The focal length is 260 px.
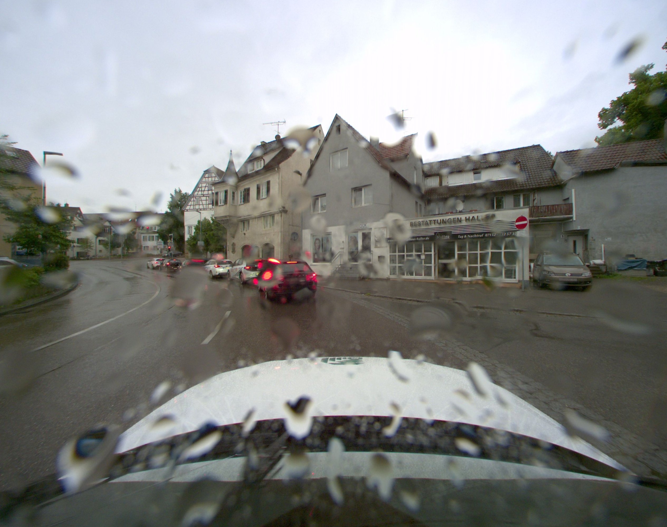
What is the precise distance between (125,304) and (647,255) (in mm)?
29248

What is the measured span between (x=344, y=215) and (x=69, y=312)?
47.1ft

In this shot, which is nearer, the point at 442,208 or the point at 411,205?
the point at 411,205

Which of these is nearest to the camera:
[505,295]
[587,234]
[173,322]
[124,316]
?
[173,322]

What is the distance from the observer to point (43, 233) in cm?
1226

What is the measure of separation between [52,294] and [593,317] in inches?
808

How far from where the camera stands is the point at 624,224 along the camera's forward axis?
16943 mm

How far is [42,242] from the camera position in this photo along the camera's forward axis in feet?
40.7

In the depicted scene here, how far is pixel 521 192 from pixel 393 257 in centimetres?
1355

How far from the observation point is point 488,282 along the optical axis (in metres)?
12.5

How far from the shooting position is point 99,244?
221ft

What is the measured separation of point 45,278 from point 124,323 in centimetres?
955

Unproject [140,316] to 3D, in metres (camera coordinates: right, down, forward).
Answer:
(-5.45, 1.46, 7.38)

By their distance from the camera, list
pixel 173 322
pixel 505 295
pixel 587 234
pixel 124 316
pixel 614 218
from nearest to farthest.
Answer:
pixel 173 322, pixel 124 316, pixel 505 295, pixel 614 218, pixel 587 234

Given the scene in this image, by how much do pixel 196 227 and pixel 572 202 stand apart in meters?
48.1

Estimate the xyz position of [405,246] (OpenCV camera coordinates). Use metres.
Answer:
(5.34, -1.27, 18.60)

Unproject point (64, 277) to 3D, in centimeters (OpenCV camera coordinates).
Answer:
(-1496, 77, 1461)

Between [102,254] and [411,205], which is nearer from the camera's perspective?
[411,205]

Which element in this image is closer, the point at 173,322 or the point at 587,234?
the point at 173,322

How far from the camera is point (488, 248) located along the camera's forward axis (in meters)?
13.2

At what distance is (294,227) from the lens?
23.7 m

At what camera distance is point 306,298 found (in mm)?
8769

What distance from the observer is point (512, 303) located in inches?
317
